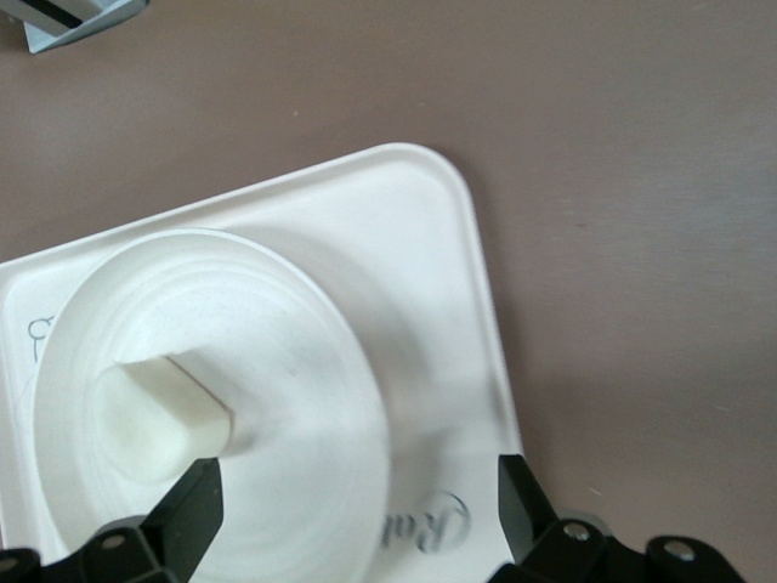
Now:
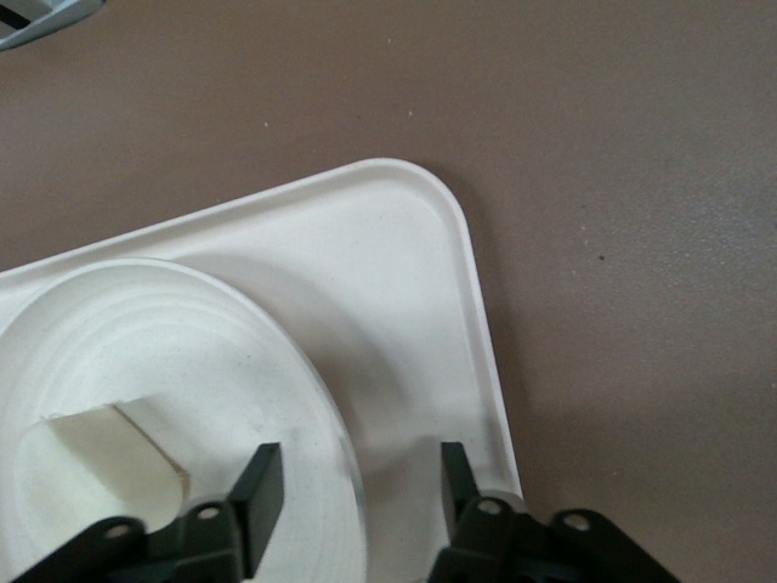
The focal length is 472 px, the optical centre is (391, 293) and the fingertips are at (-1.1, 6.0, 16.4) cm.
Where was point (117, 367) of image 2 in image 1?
[168, 324]
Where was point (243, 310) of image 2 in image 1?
[284, 273]
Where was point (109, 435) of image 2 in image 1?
[168, 378]
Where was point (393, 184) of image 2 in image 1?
[407, 164]
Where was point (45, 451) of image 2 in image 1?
[120, 389]
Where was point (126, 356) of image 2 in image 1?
[177, 314]
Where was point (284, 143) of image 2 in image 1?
[312, 130]
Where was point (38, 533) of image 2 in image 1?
[117, 455]
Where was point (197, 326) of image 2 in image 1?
[238, 287]
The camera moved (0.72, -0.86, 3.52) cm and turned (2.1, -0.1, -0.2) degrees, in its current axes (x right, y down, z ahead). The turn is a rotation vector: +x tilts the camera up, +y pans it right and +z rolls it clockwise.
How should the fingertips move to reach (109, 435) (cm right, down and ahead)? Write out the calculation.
In image 1: (168, 378)
Lens distortion: small
Without the rotation = (168, 378) rotated by (-2.1, 0.1, 0.2) degrees = (167, 395)
Shift in x = 167 - 109 = 58 px
Pixels from centre = 167 - 391 = -224 px
Depth = (focal length * move right - pixels from centre * move ahead) / shift = (472 * 0.72 - (-224) * 3.52) / 58 = (339.84 - (-788.48)) / 58 = 1128.32 / 58 = 19.5 cm
Right of the camera ~ -11.8 cm
Down from the camera ~ 5.9 cm
Offset = (right, down, depth) - fingertips = (-11.8, 5.9, 19.5) - (-1.1, 6.0, 16.4) = (-10.7, -0.1, 3.1) cm
Between the fingers? no
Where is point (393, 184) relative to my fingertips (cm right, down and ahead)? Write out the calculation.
In image 1: (407, 164)
Lens distortion: small
Without the rotation = (407, 164) rotated by (-2.1, 0.1, 0.2) degrees = (408, 182)
Shift in x = 408 - 393 = 15 px
Pixels from centre = 408 - 391 = 17 px
Depth = (focal length * move right - pixels from centre * move ahead) / shift = (472 * 0.72 - 17 * 3.52) / 15 = (339.84 - 59.84) / 15 = 280 / 15 = 18.7 cm
Right of the camera = (x - centre x) * depth / focal length = (393 - 391) * 18.7 / 472 = 0.1 cm
Down from the camera = (y - centre y) * depth / focal length = (184 - 293) * 18.7 / 472 = -4.3 cm
Offset = (right, down, depth) - fingertips = (0.1, -4.3, 18.7) - (-1.1, 6.0, 16.4) = (1.2, -10.3, 2.3) cm
Between the fingers? no
